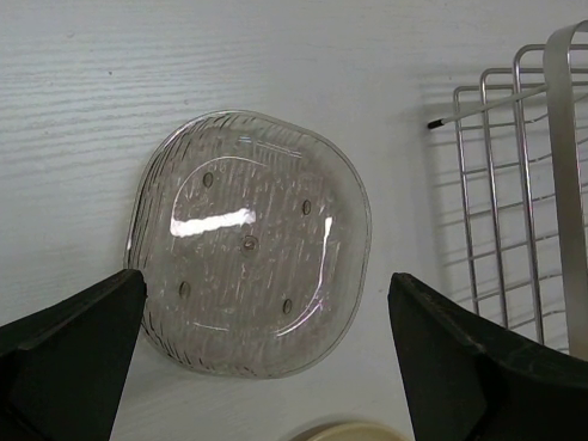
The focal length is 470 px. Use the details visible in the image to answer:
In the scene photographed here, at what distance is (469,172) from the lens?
363 millimetres

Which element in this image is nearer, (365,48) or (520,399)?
(520,399)

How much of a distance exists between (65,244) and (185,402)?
0.108 metres

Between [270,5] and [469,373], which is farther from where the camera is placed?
[270,5]

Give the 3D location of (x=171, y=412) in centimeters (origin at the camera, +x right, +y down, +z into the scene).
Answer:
(-6.8, 10.6, 25.3)

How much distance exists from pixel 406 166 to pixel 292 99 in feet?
0.327

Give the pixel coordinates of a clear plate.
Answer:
[247,239]

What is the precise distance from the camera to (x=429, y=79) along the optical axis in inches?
13.78

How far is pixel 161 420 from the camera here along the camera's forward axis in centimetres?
25.1

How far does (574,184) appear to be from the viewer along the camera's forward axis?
24.4 centimetres

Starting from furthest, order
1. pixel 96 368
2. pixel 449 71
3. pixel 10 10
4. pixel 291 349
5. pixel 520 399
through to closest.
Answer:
pixel 449 71 > pixel 291 349 > pixel 10 10 > pixel 96 368 > pixel 520 399

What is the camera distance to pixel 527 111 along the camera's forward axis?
0.402 m

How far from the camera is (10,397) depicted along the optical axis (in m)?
0.077

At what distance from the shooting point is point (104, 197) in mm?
240

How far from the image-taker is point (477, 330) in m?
0.095

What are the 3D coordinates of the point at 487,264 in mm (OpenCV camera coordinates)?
(153, 35, 376)

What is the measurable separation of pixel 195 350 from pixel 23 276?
0.307 ft

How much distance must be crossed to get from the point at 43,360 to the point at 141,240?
162 millimetres
